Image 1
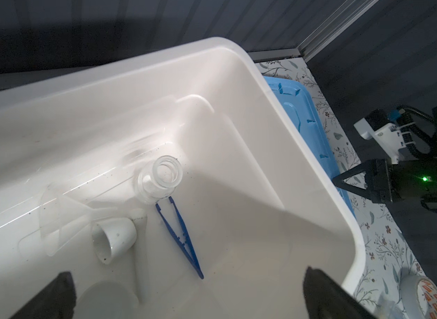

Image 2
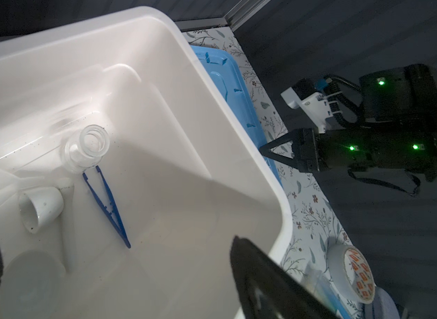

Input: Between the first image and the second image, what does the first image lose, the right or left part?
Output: right
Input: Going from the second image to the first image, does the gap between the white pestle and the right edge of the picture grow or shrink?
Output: shrink
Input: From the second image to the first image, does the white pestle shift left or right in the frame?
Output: right
